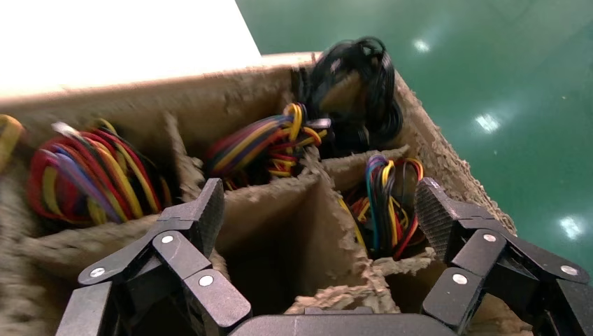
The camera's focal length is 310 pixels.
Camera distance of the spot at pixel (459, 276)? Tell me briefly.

In camera coordinates, the spot at pixel (459, 276) has a depth of 8.1 cm.

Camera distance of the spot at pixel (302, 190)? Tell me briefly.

In camera coordinates, the spot at pixel (302, 190) has a depth of 23.0 cm.

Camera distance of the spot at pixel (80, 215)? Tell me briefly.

In camera coordinates, the spot at pixel (80, 215) has a depth of 19.5 cm.

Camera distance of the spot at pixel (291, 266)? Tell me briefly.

In camera coordinates, the spot at pixel (291, 266) has a depth of 30.7 cm.

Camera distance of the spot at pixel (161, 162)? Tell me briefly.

In camera coordinates, the spot at pixel (161, 162) has a depth of 24.4 cm.

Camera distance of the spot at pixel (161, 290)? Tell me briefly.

In camera coordinates, the spot at pixel (161, 290) has a depth of 9.7 cm.

